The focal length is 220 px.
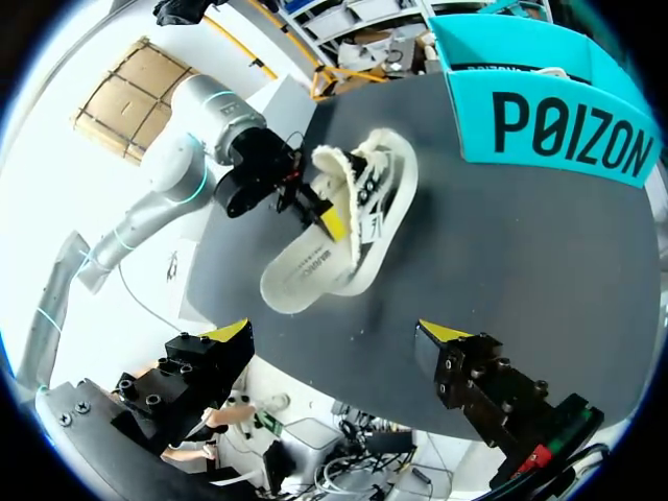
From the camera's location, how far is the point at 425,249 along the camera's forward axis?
27.1cm

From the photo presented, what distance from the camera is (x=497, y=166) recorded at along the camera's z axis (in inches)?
9.49

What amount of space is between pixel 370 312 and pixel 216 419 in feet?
3.895

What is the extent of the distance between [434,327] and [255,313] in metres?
0.384

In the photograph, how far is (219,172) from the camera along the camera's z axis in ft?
1.644

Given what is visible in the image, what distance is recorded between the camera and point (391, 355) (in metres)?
0.247

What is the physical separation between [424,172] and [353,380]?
318 mm

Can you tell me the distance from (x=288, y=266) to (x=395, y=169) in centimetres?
18.6

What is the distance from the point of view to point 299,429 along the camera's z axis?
754 mm

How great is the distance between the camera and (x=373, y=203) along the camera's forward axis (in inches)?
10.26

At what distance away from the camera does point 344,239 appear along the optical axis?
272 millimetres

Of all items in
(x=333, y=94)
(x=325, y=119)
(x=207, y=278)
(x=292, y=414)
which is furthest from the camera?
(x=333, y=94)

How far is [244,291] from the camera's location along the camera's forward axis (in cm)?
44.2

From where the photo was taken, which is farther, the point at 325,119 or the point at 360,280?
the point at 325,119

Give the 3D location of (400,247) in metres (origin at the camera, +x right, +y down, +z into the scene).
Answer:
(0.087, 0.000, 0.291)

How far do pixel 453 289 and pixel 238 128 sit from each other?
0.337 metres

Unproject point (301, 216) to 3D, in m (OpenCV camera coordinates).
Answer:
(-0.046, -0.041, 0.287)

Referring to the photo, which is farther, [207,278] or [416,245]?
[207,278]

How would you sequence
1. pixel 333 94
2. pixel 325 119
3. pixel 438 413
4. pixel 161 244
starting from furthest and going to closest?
pixel 333 94, pixel 161 244, pixel 325 119, pixel 438 413

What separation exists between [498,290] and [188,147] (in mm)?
463

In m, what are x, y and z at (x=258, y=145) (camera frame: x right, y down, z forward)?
(-0.096, -0.127, 0.242)

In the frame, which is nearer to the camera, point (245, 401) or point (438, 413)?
point (438, 413)

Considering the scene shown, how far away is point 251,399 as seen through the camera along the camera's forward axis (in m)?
1.244
